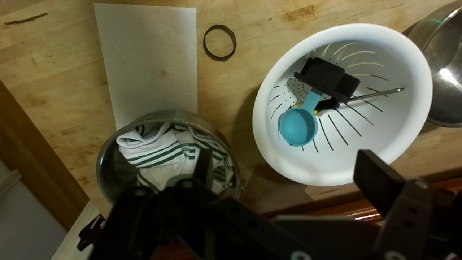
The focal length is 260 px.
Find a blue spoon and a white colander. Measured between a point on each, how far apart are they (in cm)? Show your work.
Blue spoon: pixel (298, 126), depth ≈ 50.6 cm
White colander: pixel (393, 147), depth ≈ 43.6 cm
Offset across the image ≈ 14.4 cm
Depth offset = 50.6 - 43.6 = 7.0 cm
Straight-line distance = √(offset across the image² + depth offset²) = √(14.4² + 7.0²) = 16.0 cm
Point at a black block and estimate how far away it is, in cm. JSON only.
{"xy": [321, 78], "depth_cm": 44.0}
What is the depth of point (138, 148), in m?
0.480
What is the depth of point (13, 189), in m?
1.587
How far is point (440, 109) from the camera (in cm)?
48.3
